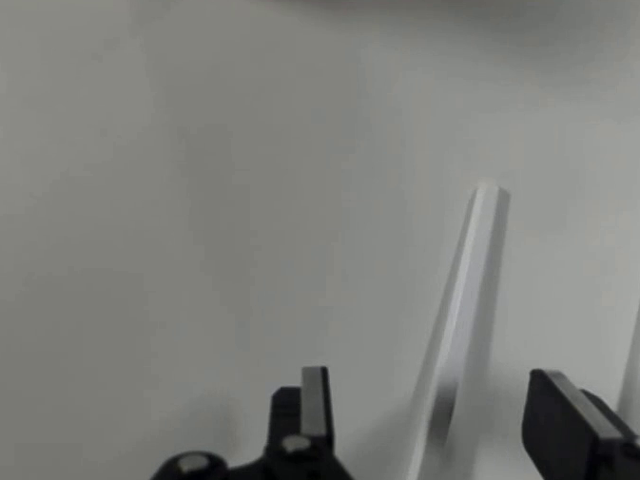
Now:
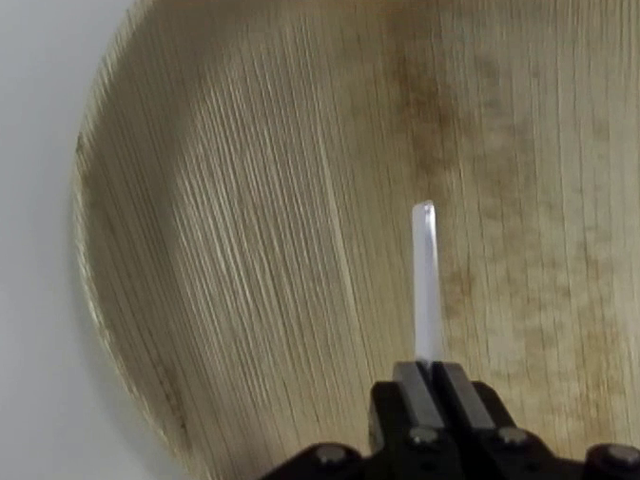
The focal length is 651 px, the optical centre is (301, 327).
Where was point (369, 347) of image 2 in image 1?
out of view
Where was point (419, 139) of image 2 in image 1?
out of view
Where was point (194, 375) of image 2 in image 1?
out of view
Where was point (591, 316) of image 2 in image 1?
out of view
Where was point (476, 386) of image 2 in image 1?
on the gripper
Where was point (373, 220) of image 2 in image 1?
out of view
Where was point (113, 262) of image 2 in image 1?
out of view
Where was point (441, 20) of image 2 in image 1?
out of view
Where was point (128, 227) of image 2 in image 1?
out of view
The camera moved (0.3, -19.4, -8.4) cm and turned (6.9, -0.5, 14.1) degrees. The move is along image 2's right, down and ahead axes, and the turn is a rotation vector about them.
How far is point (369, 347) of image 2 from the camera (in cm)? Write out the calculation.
Same point in image 1: out of view, so can't triangulate
Depth by eye ≈ 26.1 cm
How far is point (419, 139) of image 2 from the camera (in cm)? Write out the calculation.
Same point in image 1: out of view, so can't triangulate
Depth by eye ≈ 25.3 cm
